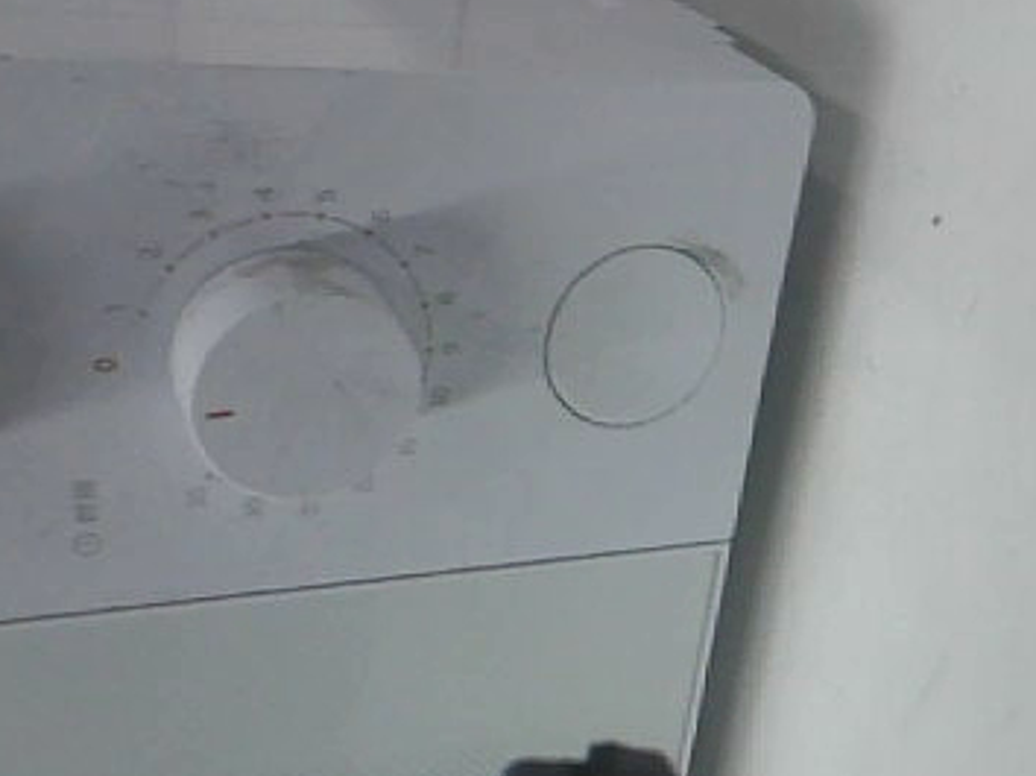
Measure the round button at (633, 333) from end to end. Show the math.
True size ≈ 3.3 cm
Endpoints: (633, 250), (633, 426)
Size in pixels = 426 - 250 = 176 px
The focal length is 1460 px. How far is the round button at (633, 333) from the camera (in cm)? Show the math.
Distance from the camera = focal length * true size / size in pixels = 1460 * 3.3 / 176 = 27.4 cm
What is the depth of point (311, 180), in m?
0.228
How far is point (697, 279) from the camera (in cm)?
26.0
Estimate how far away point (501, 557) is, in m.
0.274
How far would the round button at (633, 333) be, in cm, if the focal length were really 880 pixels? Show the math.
Distance from the camera = focal length * true size / size in pixels = 880 * 3.3 / 176 = 16.5 cm
